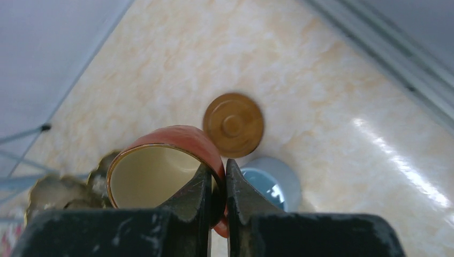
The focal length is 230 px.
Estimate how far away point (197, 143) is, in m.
0.126
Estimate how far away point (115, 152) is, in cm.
47.6
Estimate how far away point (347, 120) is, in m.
0.324
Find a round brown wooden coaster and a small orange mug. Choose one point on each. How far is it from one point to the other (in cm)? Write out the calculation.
Round brown wooden coaster: pixel (234, 124), depth ≈ 38.9 cm
Small orange mug: pixel (153, 167), depth ≈ 14.7 cm
Offset across the image ≈ 6.7 cm
Depth offset = 38.9 - 14.7 = 24.2 cm
Distance = sqrt(offset across the image^2 + depth offset^2) = sqrt(6.7^2 + 24.2^2) = 25.1 cm
